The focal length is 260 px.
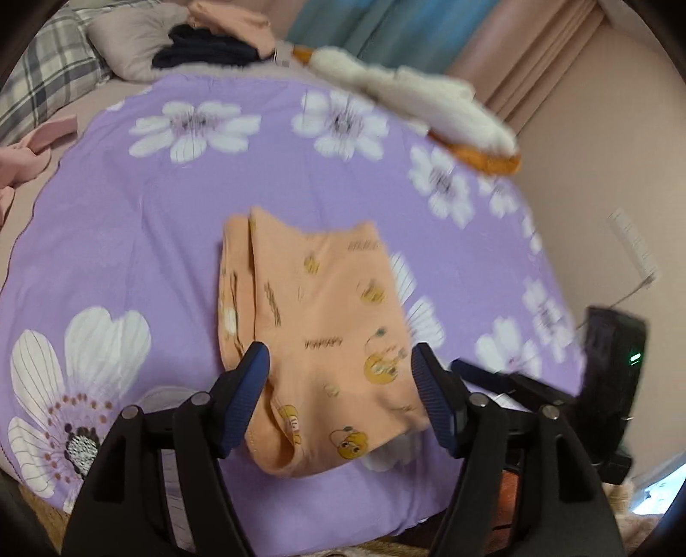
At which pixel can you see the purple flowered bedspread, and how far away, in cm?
(172, 206), 24.8 cm

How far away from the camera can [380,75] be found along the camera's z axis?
2.097ft

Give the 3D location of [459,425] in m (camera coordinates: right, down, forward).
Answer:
(0.035, 0.044, 0.066)

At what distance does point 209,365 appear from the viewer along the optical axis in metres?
0.184

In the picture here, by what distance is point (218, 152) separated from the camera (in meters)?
0.338

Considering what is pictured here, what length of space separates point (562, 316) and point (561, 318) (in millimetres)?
21

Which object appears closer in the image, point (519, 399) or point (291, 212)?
point (519, 399)

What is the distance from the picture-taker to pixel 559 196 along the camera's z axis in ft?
3.429

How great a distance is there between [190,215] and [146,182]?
0.298ft

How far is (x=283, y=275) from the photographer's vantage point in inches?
9.39

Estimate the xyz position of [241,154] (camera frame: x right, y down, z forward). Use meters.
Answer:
(-0.163, -0.199, 0.360)

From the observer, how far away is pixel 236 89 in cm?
45.1

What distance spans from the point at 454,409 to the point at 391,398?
0.458ft

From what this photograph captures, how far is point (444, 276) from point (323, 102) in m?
0.479

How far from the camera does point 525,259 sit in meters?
0.691

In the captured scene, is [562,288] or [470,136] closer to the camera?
[470,136]

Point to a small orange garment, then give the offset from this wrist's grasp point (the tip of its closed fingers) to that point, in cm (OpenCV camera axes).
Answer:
(322, 317), offset (-1.9, -0.1, 10.2)

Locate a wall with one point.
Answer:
(600, 206)

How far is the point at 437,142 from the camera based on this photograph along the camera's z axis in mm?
724

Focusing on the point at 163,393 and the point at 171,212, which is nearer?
the point at 163,393
